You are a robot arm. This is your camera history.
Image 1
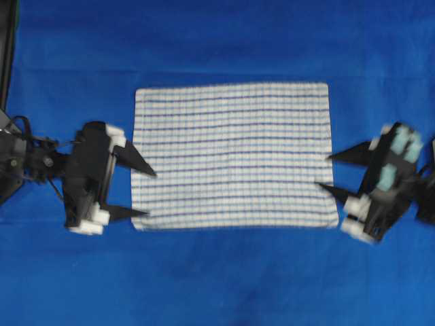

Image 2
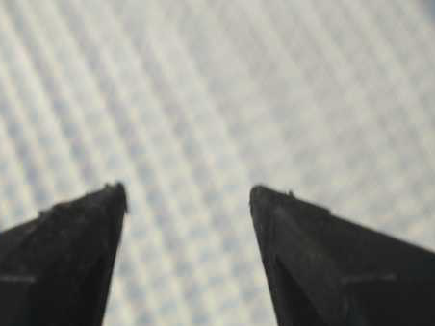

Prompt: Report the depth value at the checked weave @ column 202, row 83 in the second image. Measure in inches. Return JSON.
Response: {"value_in": 13.8}

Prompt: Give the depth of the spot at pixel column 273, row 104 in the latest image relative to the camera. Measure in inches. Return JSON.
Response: {"value_in": 13.8}

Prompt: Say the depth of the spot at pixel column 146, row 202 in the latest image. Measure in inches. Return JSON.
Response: {"value_in": 13.1}

